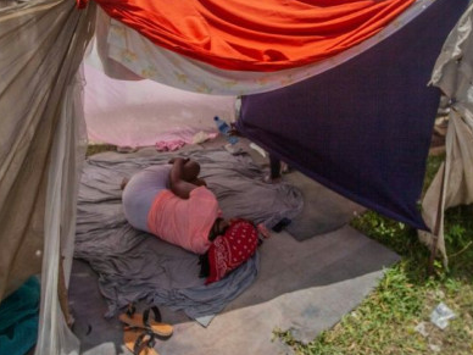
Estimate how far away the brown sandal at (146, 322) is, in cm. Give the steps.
Edge pixels: (119, 315), (173, 331)
Physical size ~ 36.6 cm
Size in the image = sqrt((173 - 119)**2 + (331 - 315)**2) = 56 px
Focal length ~ 390 px
Depth = focal length * physical size / size in the image = 390 * 36.6 / 56 = 254.9 cm
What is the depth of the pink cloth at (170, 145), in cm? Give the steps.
Edge pixels: (155, 146), (186, 144)
Physical size ~ 39.6 cm
Size in the image = sqrt((186 - 155)**2 + (146 - 144)**2) = 31 px
Depth = focal length * physical size / size in the image = 390 * 39.6 / 31 = 498.2 cm
